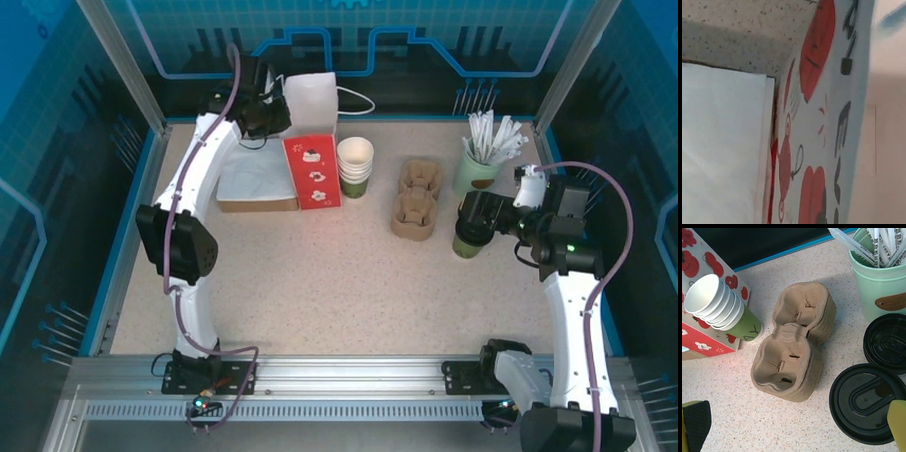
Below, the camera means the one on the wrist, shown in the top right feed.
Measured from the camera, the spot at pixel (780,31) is 38 centimeters away.
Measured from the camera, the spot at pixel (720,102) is 28 centimeters away.
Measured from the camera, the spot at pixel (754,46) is 37 centimeters away.
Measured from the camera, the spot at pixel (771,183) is 28 centimeters away.
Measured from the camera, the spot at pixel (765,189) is 28 centimeters away.
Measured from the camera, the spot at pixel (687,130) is 27 centimeters away.
